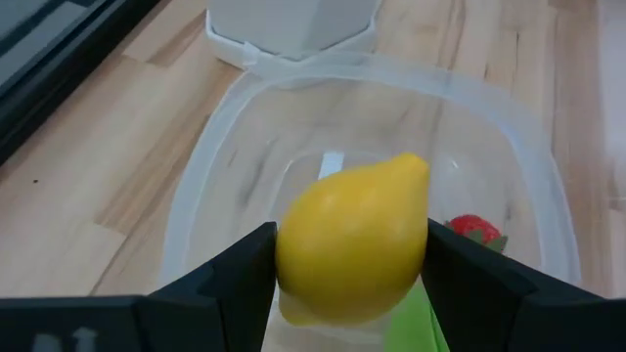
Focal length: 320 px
> ok so the yellow toy lemon and the tupperware, which one is further away from the camera in this shot
That would be the tupperware.
> What width must the gripper clear to close on the yellow toy lemon?
Something like 0.042 m.
